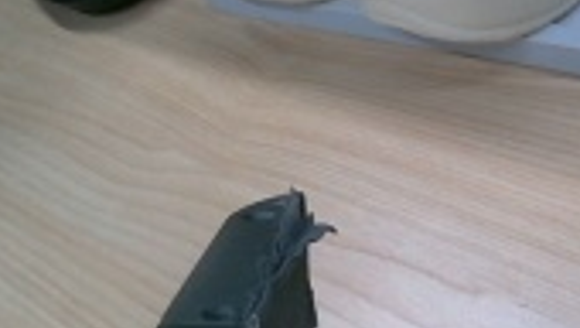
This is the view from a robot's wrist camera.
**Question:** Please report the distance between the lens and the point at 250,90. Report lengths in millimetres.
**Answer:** 315

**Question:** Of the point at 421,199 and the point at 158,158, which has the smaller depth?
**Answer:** point at 421,199

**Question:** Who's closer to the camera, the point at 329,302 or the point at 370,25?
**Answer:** point at 329,302

